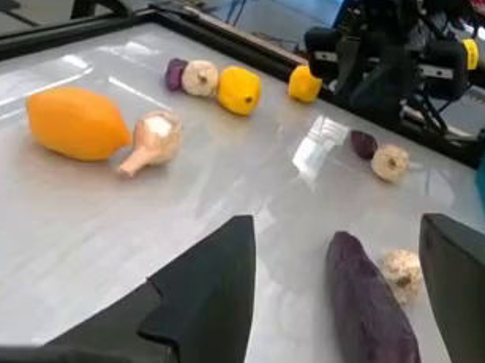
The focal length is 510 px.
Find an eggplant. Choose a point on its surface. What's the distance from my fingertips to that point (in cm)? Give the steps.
Where the fingertips would meet: pixel (336, 246), depth ≈ 11.0 cm
Eggplant: pixel (376, 318), depth ≈ 29.6 cm
Ahead = object depth − fingertip depth = 29.6 − 11.0 = 18.6 cm
Right of the fingertips ≈ 4.1 cm
Down from the fingertips ≈ 7.4 cm
Total distance = √(ahead² + right² + down²) = √(18.6² + 4.1² + 7.4²) = 20.4 cm
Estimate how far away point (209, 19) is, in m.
0.818
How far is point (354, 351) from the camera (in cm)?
29.6
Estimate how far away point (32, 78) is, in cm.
47.0
